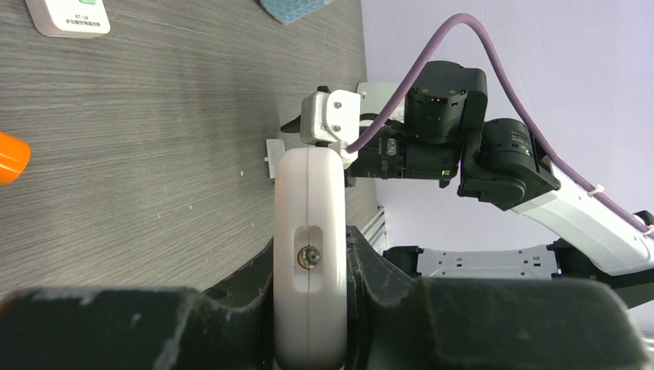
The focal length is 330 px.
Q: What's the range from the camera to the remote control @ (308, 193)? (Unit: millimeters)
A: 82 millimeters.
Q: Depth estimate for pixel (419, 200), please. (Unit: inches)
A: 34 inches.
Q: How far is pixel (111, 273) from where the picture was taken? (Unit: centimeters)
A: 23 centimeters.
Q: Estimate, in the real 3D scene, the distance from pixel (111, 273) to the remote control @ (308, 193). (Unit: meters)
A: 0.22 meters.
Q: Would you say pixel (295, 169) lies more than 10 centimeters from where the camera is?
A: Nope.
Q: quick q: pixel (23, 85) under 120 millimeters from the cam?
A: Nope.
